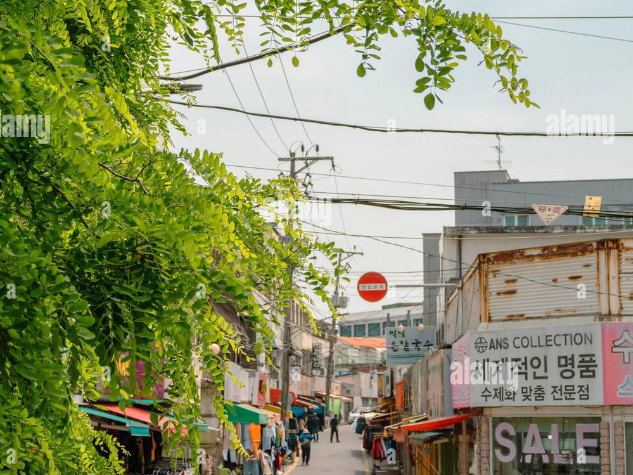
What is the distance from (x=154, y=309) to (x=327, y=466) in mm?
35024

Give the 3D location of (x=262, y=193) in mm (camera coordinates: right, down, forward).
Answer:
(-389, -316, 5610)

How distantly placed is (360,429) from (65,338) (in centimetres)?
5494

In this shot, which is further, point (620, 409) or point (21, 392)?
point (620, 409)

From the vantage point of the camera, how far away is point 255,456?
2504 centimetres

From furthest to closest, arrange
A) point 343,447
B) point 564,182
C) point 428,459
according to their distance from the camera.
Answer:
point 343,447
point 564,182
point 428,459

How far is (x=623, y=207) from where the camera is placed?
40.5m

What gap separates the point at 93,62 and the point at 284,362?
28820 millimetres

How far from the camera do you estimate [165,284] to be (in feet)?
8.85

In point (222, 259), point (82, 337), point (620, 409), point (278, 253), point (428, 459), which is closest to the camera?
point (82, 337)

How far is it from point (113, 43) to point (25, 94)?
276 centimetres

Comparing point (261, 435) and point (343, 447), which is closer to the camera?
point (261, 435)

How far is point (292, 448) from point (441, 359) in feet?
70.5

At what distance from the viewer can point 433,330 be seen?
129 ft

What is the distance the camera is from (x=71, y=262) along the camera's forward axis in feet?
9.20

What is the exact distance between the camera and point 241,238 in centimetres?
445

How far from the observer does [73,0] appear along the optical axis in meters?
3.69

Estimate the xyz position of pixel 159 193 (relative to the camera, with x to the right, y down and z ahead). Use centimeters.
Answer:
(-60, -17, 299)

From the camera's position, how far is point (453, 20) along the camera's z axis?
3.06 m

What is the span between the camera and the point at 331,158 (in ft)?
106

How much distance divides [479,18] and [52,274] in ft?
6.05

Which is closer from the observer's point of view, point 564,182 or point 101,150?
point 101,150

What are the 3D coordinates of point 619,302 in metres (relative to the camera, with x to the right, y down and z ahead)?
(6.50, 1.40, 17.10)
